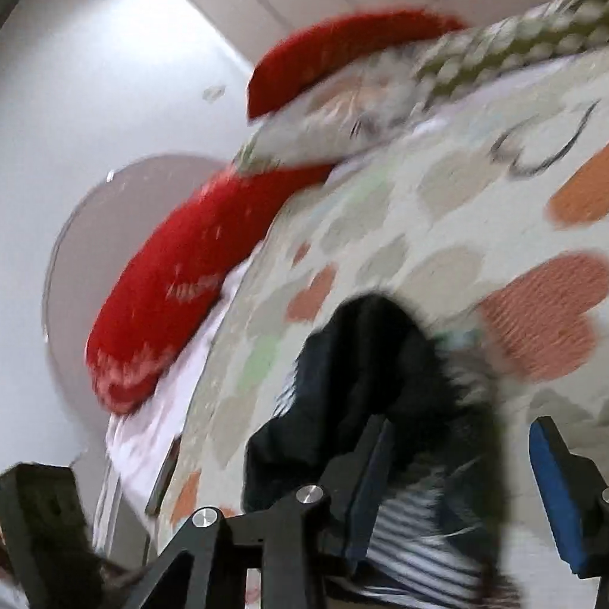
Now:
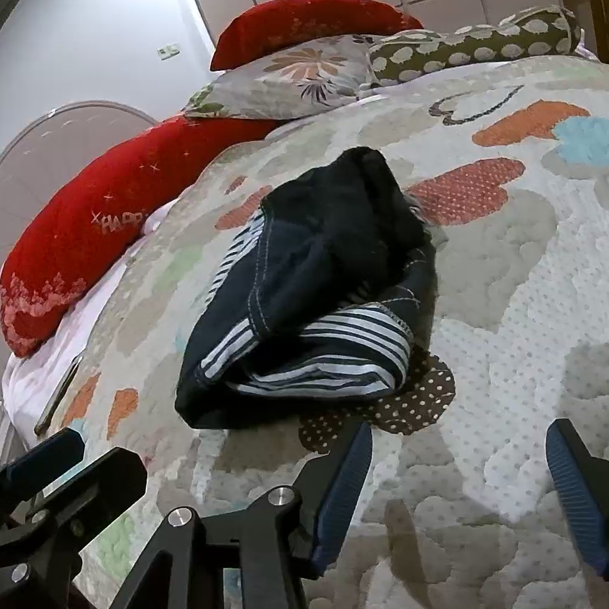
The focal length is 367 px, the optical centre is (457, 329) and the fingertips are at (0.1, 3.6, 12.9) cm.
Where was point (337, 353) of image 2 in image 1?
[405, 581]
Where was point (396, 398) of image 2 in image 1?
out of view
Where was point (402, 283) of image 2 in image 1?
[459, 496]
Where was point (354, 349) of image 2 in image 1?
[422, 586]
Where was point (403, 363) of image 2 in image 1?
[473, 597]
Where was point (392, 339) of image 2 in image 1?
[454, 580]
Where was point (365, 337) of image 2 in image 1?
[426, 577]
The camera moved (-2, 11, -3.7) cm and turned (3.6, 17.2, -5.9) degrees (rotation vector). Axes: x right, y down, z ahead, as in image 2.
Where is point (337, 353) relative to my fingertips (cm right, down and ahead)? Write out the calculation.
Match in image 1: (405, 581)
Lens distortion: too large to triangulate
Estimated depth ≈ 15.1 cm
Right of the camera ≈ -5.1 cm
Down from the camera ≈ 1.0 cm
Offset = (right, down, depth) - fingertips = (-5.1, 1.0, 15.1) - (0.1, 3.6, 12.9) = (-5.2, -2.6, 2.2) cm
Would the fingertips close on that exact spot? no
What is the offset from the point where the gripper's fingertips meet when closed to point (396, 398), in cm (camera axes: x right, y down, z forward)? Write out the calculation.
Match in image 1: out of view, so can't triangulate
Estimated depth ≈ 16.1 cm
Right of the camera = (x - centre x) × depth / focal length = (396 - 457) × 16.1 / 367 = -2.7 cm
Down from the camera = (y - centre y) × depth / focal length = (398 - 329) × 16.1 / 367 = 3.0 cm
Offset = (right, down, depth) - fingertips = (-2.7, 3.0, 16.1) - (0.1, 3.6, 12.9) = (-2.8, -0.6, 3.2) cm
Would the fingertips close on that exact spot? no
